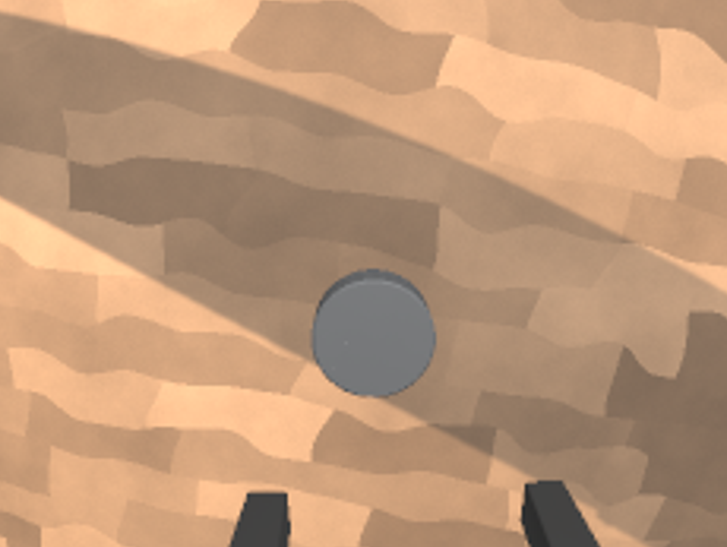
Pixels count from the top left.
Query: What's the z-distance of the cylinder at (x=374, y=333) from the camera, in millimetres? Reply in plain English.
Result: Depth: 257 millimetres.
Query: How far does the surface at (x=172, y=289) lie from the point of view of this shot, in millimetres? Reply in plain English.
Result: Depth: 274 millimetres.
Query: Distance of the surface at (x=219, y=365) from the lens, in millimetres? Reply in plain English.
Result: 282 millimetres or so.
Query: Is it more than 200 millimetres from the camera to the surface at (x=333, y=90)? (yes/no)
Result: Yes
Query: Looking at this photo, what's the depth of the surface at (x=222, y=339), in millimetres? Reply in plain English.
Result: Roughly 279 millimetres from the viewpoint.
